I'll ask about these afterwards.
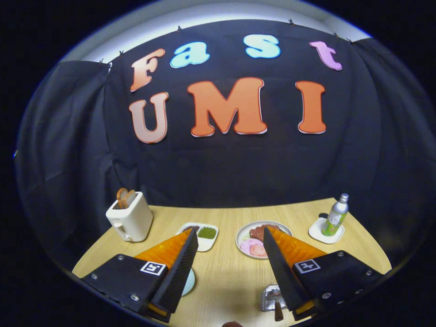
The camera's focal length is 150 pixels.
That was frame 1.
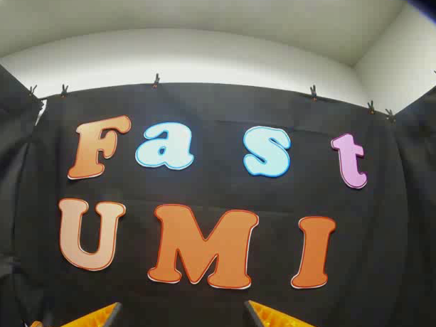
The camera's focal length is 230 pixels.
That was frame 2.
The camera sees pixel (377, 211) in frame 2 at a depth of 81.0 centimeters.
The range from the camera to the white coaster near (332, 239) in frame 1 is 34.6 centimeters.
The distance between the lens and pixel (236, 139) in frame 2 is 92.1 centimeters.
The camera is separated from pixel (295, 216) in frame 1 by 55.9 centimeters.
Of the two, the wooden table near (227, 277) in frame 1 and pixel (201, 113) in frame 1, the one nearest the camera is the wooden table near (227, 277) in frame 1.
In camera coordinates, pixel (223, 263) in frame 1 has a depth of 37.6 centimeters.
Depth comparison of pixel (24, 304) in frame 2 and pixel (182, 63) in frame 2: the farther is pixel (182, 63) in frame 2.
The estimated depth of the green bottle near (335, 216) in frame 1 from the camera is 34.7 centimeters.
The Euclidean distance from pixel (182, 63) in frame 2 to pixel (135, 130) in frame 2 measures 56.4 centimeters.
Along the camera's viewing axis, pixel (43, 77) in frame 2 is 113.2 centimeters out.
